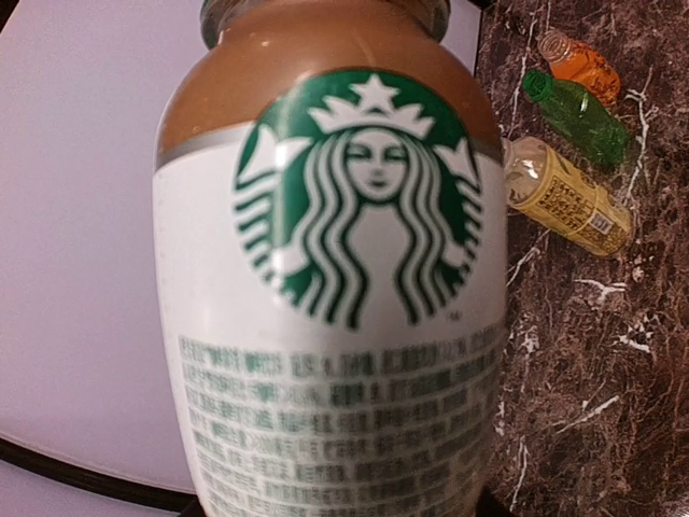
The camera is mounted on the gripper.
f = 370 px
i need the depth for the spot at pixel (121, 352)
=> About 51.1 cm
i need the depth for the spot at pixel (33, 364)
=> About 45.8 cm
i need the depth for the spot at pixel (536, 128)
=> About 47.6 cm
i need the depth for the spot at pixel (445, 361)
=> About 5.4 cm
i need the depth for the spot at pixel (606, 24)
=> About 35.0 cm
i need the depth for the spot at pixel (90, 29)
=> About 46.5 cm
